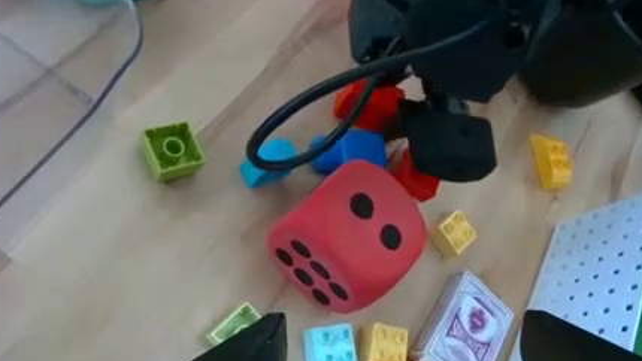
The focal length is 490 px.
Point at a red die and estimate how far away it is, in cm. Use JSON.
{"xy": [348, 240], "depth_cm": 30.4}
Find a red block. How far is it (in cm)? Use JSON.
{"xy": [381, 112], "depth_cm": 40.9}
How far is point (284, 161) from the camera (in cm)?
33.5
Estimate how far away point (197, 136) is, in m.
0.355
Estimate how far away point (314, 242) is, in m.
0.300
